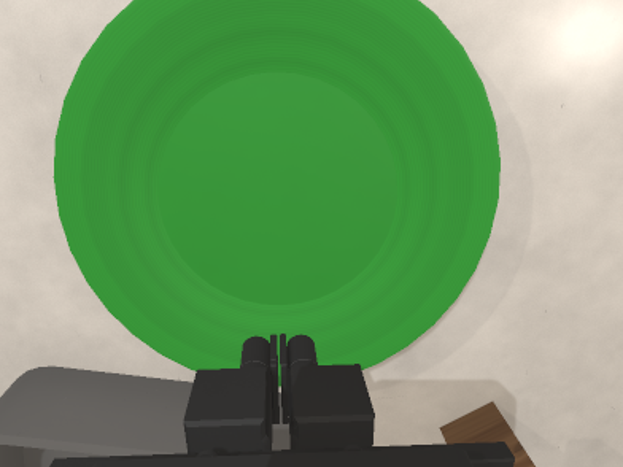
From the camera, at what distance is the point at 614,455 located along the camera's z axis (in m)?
0.365

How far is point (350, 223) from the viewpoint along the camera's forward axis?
27.9 cm

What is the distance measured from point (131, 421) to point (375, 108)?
0.249m

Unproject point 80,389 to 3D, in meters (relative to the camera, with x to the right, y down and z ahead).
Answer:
(-0.162, 0.109, 0.289)

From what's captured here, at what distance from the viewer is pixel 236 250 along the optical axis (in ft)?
0.918

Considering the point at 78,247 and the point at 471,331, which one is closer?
the point at 78,247

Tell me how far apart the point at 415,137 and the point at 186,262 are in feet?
0.536

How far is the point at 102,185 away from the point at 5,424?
6.31 inches

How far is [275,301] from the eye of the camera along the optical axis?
0.965 ft

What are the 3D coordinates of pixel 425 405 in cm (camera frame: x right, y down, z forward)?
(8.7, 13.3, 33.7)

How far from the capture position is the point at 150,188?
0.261 metres

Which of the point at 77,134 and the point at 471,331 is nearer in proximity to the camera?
the point at 77,134

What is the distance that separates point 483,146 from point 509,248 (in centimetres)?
8.1

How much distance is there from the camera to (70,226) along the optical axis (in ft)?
0.820

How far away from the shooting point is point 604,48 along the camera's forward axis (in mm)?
258

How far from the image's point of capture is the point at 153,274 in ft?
0.903

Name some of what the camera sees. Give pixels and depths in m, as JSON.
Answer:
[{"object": "plate", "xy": [277, 162], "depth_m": 0.263}, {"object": "block", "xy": [496, 429], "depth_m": 0.318}]
